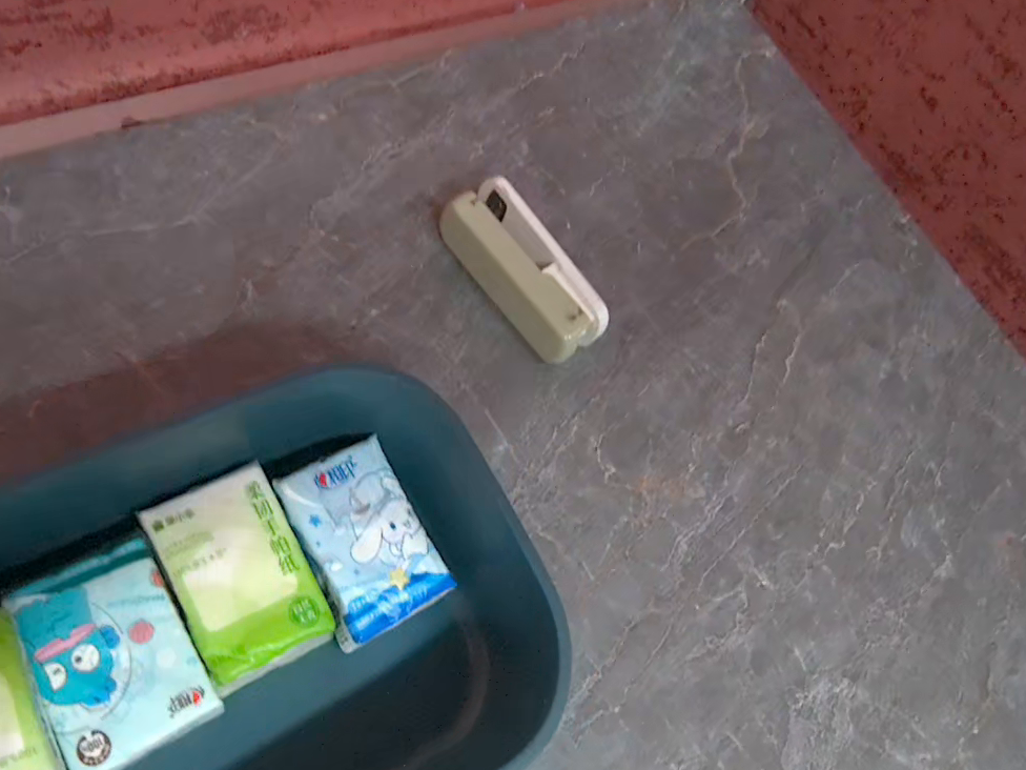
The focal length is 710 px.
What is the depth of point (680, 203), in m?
0.480
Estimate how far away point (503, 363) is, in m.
0.393
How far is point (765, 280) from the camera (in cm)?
47.7
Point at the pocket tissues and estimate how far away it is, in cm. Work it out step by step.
Position in the image: (233, 569)
Edges: (195, 487), (281, 664)
Size in the image = sqrt((281 - 195)^2 + (664 - 487)^2) = 197 px
Actual size ≈ 7.5 cm
Depth = focal length * actual size / size in the image = 710 * 7.5 / 197 = 27.0 cm
